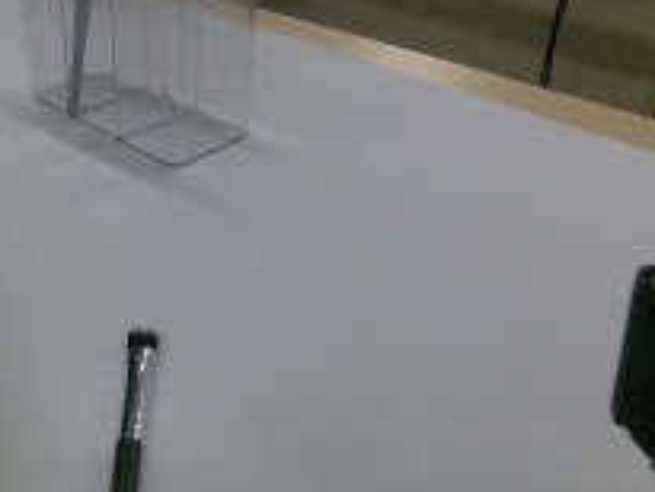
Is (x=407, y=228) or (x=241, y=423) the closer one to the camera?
(x=241, y=423)

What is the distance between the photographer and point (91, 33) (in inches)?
13.10

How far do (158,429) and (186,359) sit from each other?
0.104ft

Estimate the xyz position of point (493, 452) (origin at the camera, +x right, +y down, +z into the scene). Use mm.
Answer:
(49, 62, 221)

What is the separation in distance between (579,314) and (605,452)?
6.7cm

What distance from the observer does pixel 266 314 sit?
0.850 ft

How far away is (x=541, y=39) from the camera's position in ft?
4.950

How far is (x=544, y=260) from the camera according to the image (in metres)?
0.312

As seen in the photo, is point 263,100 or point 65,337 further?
point 263,100

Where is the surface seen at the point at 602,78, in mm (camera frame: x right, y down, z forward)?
(541, -338, 1502)

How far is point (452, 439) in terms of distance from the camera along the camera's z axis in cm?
22.3

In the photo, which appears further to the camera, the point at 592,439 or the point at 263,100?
the point at 263,100

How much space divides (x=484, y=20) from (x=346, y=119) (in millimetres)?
1253

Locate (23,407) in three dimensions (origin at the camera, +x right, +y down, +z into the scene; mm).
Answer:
(-96, 51, 208)

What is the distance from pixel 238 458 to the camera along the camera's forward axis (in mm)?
205

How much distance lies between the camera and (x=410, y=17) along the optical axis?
64.19 inches

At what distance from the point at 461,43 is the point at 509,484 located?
4.923 ft

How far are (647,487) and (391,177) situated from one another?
0.602 ft

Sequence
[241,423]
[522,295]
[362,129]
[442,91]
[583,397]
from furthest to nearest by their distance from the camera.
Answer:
[442,91]
[362,129]
[522,295]
[583,397]
[241,423]

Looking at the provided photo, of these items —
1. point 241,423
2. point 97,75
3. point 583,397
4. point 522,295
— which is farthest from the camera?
point 97,75

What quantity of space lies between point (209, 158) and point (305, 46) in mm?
183

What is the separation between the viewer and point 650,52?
1.440 m

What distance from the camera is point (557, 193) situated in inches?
14.16
